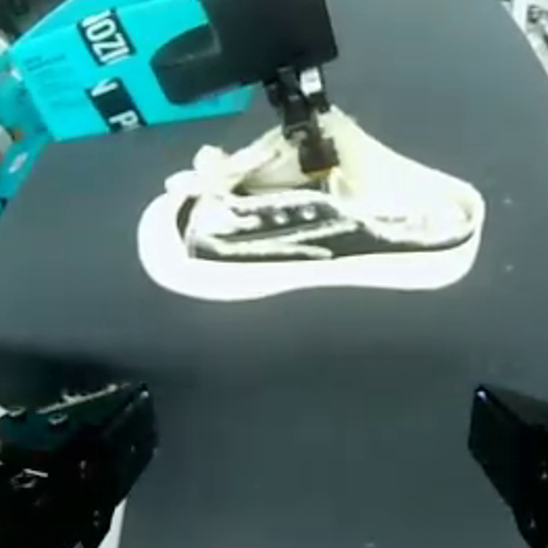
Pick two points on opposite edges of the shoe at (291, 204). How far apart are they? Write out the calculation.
True size ≈ 25.4 cm
Edge pixels: (144, 213), (477, 194)
Size in the image = sqrt((477 - 144)^2 + (213 - 194)^2) = 334 px
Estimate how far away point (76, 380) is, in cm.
30.2
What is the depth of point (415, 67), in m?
0.514
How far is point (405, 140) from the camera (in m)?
0.423
